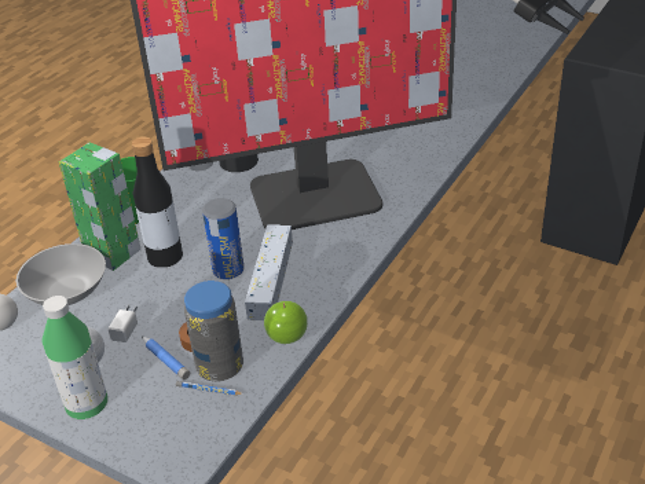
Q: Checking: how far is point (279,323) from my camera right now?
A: 131 centimetres
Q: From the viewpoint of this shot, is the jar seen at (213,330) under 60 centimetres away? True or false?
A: False
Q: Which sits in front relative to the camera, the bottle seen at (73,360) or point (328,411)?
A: The bottle seen at (73,360)
